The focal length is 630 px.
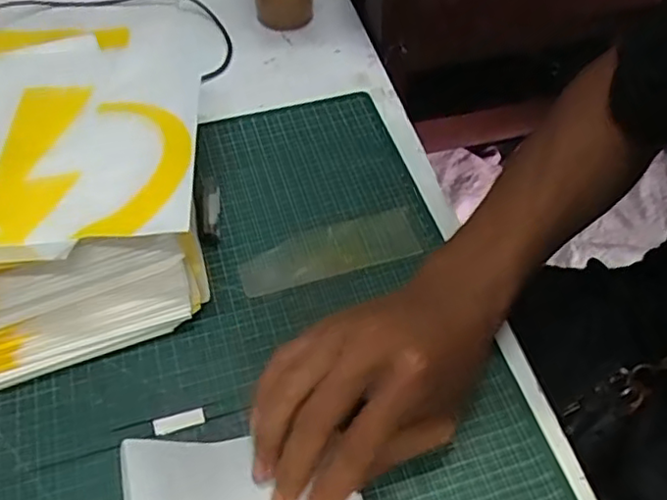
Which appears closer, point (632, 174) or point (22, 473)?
point (22, 473)

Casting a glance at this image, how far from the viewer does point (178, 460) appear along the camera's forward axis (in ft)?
1.004

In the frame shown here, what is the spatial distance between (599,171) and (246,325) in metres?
0.252

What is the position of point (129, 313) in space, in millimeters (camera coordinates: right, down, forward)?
(-120, 37, 376)

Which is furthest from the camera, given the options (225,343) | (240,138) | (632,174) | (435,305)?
(240,138)

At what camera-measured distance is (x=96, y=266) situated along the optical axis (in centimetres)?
36.7

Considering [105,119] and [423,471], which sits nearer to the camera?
[423,471]

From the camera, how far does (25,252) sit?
33.5cm

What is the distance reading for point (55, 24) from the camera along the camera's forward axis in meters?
0.603

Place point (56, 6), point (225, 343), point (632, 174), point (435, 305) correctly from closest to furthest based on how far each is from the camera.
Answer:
point (435, 305) < point (225, 343) < point (632, 174) < point (56, 6)

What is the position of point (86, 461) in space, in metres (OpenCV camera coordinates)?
(-0.134, 0.114, 0.345)

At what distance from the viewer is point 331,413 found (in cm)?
29.6

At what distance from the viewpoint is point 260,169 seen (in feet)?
1.549

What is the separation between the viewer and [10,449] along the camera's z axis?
1.146 feet

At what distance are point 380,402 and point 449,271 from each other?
3.98 inches

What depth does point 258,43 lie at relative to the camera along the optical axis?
1.893ft

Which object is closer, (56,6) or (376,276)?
(376,276)

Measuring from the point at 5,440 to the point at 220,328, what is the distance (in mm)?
131

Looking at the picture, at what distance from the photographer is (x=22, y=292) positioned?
35.6cm

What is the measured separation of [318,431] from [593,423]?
0.878 ft

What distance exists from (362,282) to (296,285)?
43 millimetres

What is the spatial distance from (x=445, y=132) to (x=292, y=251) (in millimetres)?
686

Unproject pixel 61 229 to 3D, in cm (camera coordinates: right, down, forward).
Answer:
(-14.7, -1.1, 34.4)
